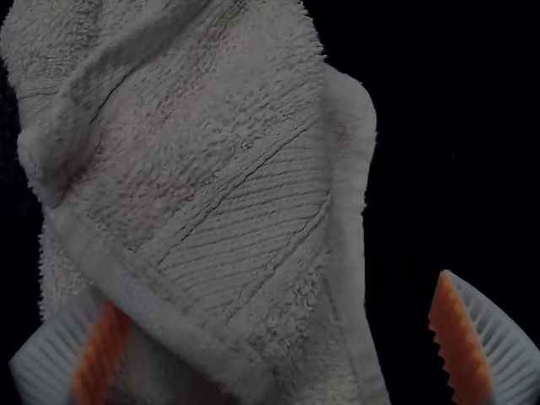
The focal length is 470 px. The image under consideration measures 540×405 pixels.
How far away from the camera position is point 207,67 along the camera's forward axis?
112 millimetres

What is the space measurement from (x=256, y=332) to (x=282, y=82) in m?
0.06

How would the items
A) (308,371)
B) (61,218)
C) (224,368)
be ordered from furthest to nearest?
1. (308,371)
2. (61,218)
3. (224,368)

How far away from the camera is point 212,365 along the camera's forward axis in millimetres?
78

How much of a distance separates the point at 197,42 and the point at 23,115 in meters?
0.05

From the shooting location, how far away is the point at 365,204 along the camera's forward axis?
0.18 m

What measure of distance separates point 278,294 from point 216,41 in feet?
0.22

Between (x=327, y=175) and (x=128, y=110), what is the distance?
0.05 metres

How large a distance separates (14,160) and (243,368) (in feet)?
0.35

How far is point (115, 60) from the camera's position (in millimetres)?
106

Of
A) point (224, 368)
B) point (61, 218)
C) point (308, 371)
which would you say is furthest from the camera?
point (308, 371)

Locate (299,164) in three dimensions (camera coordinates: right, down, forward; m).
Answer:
(0.005, -0.010, 0.102)

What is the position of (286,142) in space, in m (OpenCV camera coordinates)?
(0.002, -0.015, 0.101)

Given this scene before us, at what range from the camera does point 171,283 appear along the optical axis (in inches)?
3.32

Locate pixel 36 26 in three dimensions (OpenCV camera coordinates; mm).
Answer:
(-68, -52, 104)

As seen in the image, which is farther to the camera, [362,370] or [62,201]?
[362,370]

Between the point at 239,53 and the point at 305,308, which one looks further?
the point at 239,53

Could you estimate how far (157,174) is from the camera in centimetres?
9.3

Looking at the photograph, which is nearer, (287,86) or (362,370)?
(287,86)

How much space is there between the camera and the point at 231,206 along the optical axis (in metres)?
0.09

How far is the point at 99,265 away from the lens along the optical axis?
8.7 cm

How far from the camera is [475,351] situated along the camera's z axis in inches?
3.76
